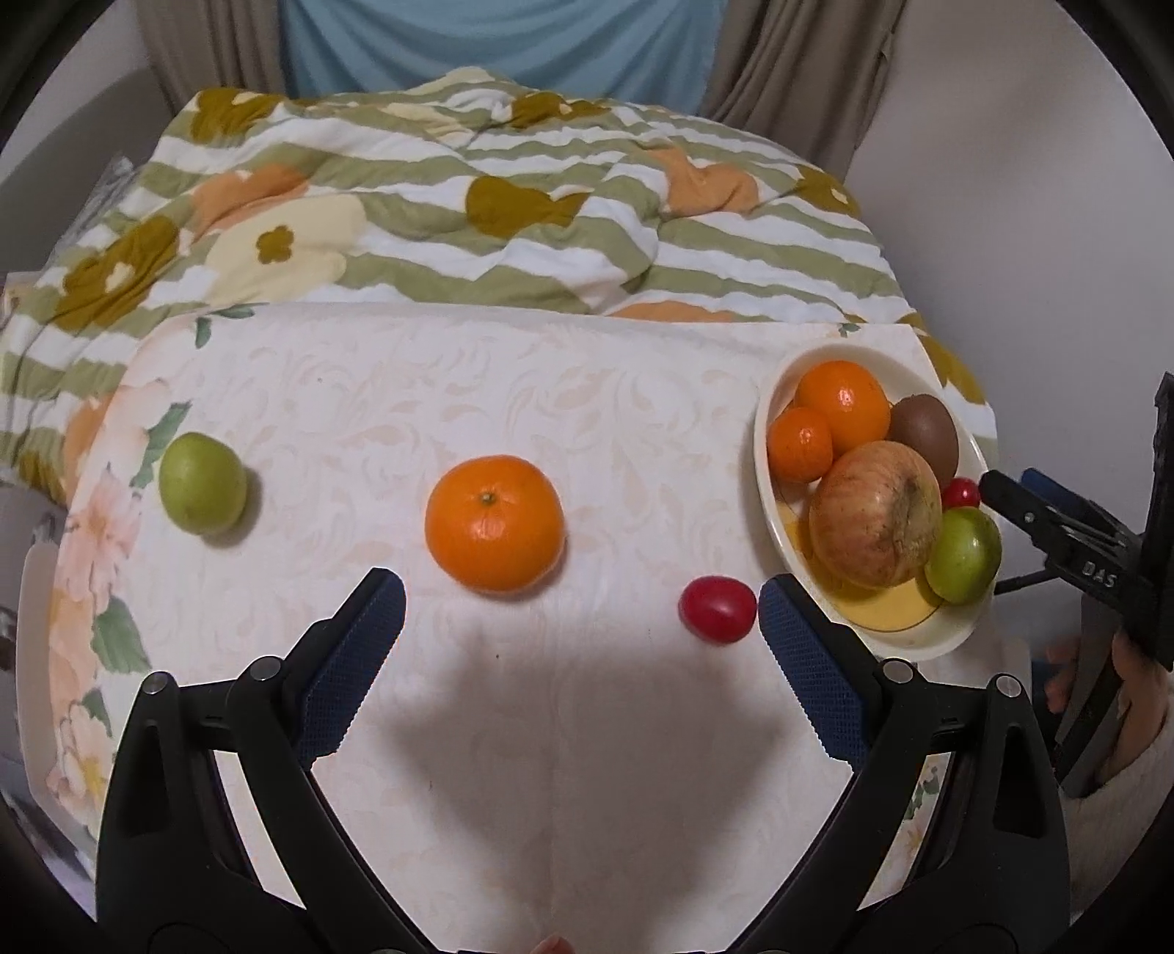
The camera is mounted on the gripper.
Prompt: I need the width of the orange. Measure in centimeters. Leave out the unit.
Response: 5.6

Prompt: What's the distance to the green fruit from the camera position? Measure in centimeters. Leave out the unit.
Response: 15.3

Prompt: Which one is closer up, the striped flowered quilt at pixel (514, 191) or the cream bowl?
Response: cream bowl

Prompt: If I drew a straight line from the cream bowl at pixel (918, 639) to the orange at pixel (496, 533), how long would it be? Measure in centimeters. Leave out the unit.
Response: 22.3

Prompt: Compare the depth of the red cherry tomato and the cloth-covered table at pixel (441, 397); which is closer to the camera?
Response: red cherry tomato

